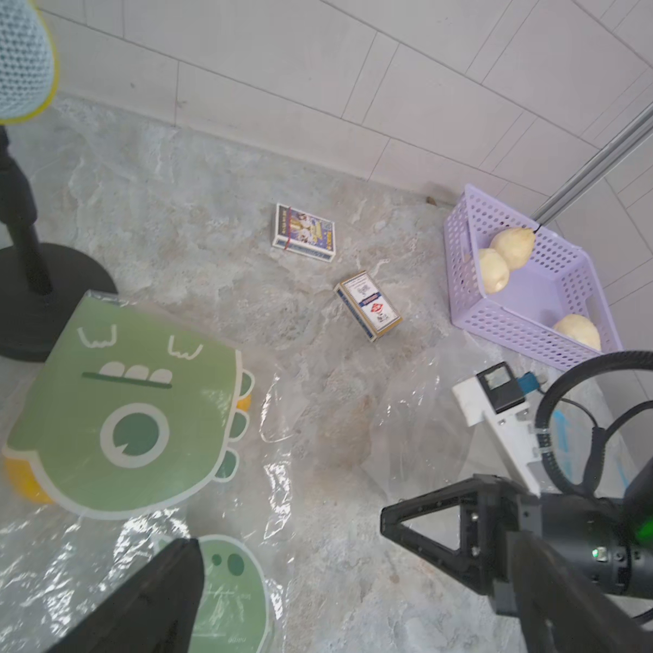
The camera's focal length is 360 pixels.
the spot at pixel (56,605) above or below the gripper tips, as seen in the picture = below
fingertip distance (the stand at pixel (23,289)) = 38 cm
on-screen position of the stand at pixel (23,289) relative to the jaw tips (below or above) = above
